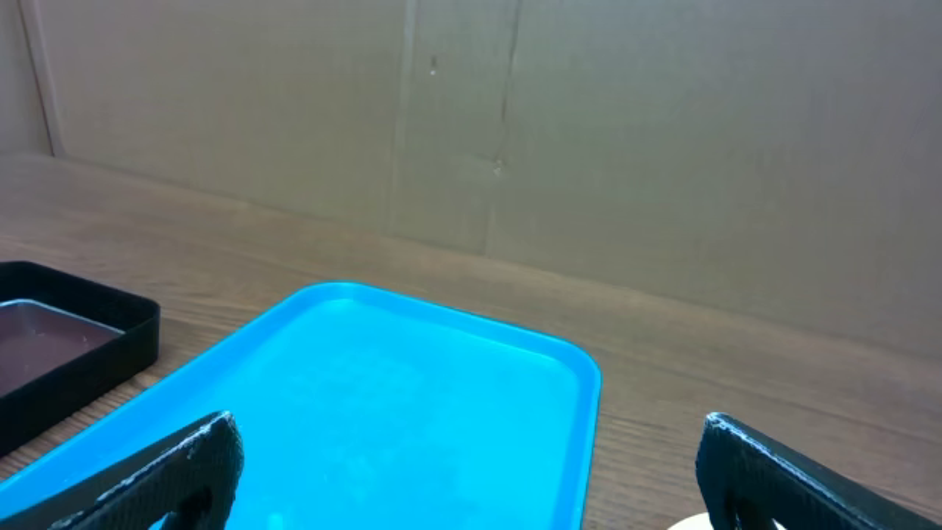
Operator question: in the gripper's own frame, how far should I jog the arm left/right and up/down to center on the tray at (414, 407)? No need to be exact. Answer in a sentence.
To center the tray at (414, 407) on the tool axis, the gripper moves 0.04 m left and 0.18 m down.

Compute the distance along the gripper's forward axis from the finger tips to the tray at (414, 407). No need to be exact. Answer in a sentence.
The fingertips would come level with the tray at (414, 407) after a forward move of 0.22 m.

